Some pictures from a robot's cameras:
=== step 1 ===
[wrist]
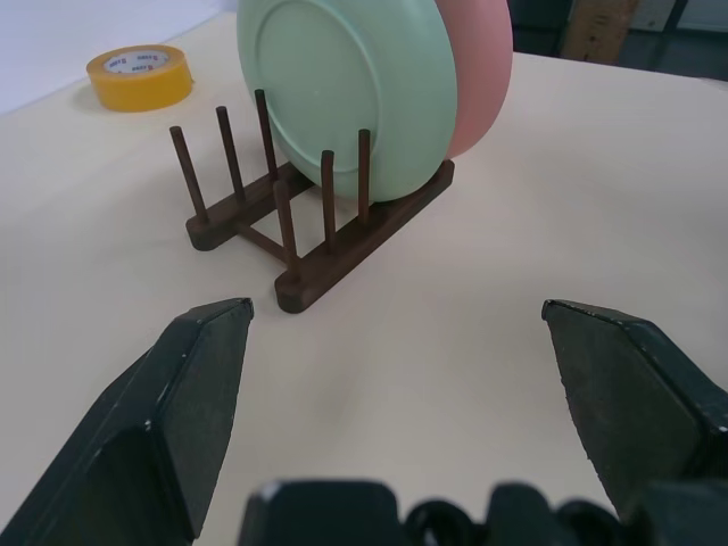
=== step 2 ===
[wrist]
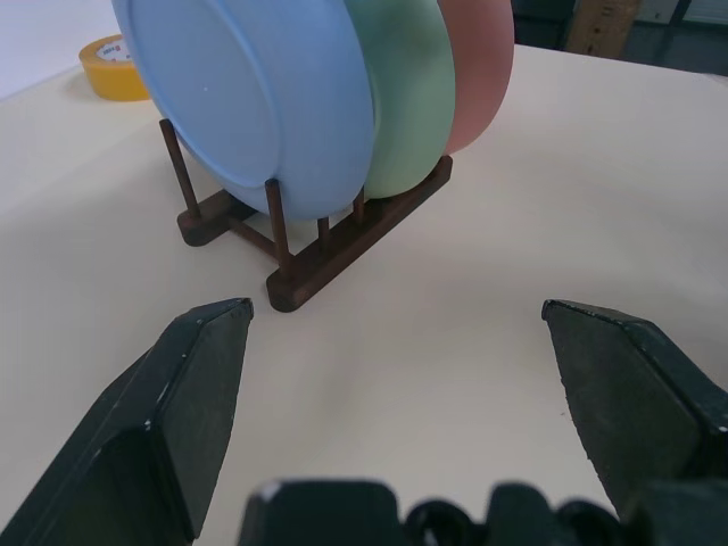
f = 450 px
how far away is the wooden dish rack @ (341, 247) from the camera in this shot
Estimated at 29.0 cm.
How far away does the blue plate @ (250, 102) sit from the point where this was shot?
About 20.8 cm from the camera.
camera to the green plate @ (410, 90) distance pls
It's roughly 24.0 cm from the lens.
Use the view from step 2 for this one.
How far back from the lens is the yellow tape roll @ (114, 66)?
Somewhere near 44.3 cm.
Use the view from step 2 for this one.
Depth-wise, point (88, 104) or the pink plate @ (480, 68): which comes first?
The pink plate @ (480, 68) is in front.
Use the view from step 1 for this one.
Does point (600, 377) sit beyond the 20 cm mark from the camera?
no
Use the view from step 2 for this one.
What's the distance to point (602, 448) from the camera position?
Depth: 7.9 cm.
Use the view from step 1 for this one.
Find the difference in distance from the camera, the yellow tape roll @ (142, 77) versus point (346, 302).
The yellow tape roll @ (142, 77) is 16.6 cm farther back.
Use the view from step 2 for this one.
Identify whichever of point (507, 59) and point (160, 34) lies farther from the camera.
Looks like point (507, 59).
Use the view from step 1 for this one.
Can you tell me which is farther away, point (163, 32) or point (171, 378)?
Point (163, 32) is more distant.
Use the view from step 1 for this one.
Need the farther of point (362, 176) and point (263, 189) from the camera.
Looks like point (263, 189).
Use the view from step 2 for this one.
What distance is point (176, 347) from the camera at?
Point (176, 347) sits about 7.0 cm away.
